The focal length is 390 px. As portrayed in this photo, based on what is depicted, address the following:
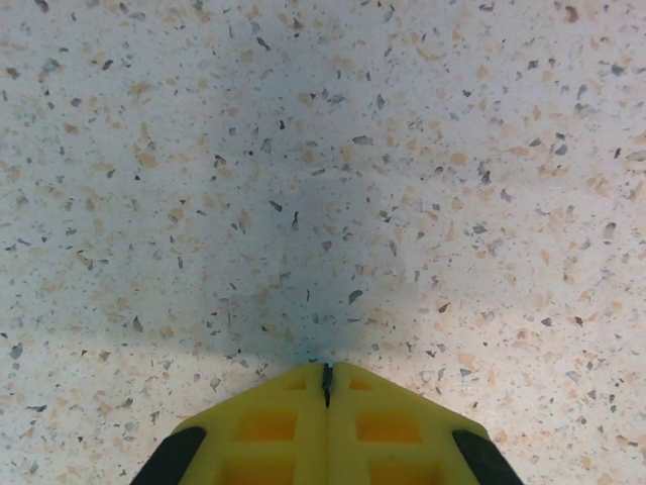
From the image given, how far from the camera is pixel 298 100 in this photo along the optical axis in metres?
0.099

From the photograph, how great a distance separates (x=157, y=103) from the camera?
0.326 feet

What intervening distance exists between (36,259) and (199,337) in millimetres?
47

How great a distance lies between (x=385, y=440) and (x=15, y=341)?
9.9cm

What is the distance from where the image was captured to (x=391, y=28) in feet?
0.322

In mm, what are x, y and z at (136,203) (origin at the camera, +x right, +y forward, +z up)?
(-48, 101, 10)

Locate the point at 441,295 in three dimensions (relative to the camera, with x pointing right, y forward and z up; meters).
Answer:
(0.031, 0.103, -0.014)

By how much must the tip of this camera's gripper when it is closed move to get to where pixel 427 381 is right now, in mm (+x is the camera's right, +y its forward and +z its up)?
(27, 11, -3)

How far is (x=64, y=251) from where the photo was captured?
0.102 m

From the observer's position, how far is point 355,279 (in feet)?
0.336

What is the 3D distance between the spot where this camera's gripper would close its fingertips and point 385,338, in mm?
20

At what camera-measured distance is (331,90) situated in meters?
0.099

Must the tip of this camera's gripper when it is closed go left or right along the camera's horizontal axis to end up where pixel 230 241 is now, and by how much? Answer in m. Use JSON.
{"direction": "left", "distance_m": 0.025}

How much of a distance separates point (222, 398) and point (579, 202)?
0.352 ft

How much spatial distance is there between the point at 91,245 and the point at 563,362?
0.423ft

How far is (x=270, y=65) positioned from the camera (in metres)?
0.099

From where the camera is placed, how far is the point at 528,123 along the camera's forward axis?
3.93 inches

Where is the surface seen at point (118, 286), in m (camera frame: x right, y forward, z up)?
(-0.054, 0.103, -0.012)

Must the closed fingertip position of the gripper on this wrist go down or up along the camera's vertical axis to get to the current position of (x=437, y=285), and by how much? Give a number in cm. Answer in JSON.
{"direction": "up", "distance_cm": 2.3}

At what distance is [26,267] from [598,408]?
0.516ft

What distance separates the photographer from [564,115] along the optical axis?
100mm

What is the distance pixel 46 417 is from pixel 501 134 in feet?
0.466
